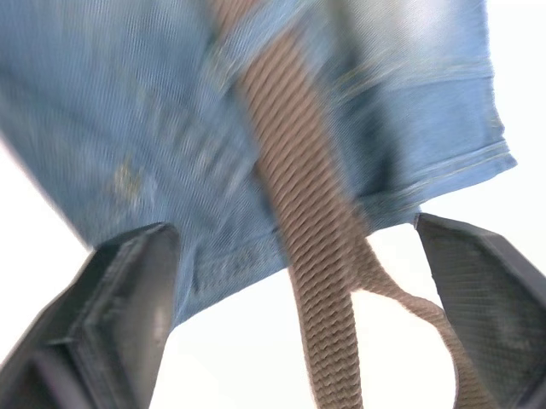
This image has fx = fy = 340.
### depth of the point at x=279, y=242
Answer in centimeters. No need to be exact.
roughly 17 centimeters

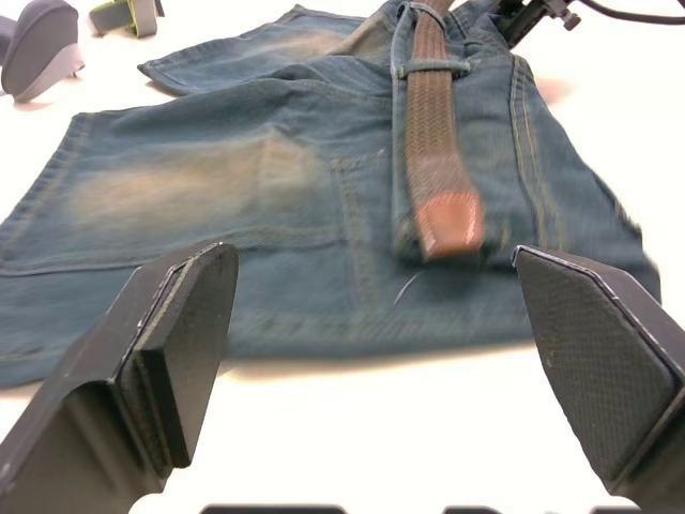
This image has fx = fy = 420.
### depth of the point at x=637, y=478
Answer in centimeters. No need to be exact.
roughly 7 centimeters

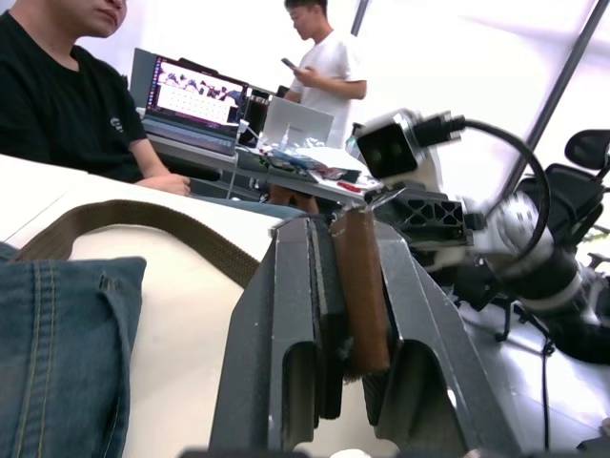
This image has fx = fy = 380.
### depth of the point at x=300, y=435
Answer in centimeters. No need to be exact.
roughly 6 centimeters

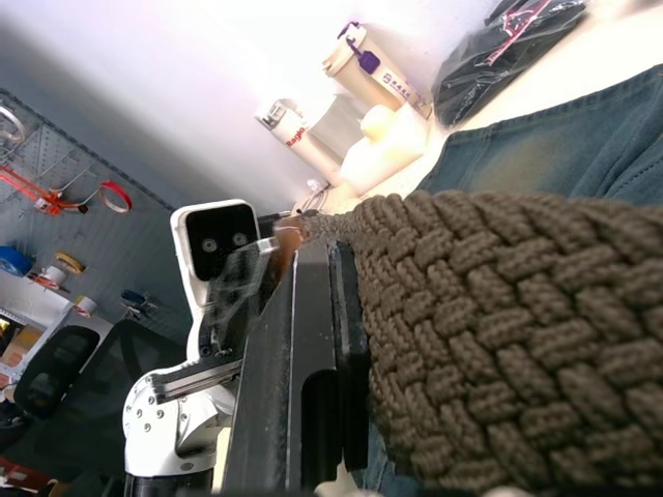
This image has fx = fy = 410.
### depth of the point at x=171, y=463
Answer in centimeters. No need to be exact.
roughly 25 centimeters

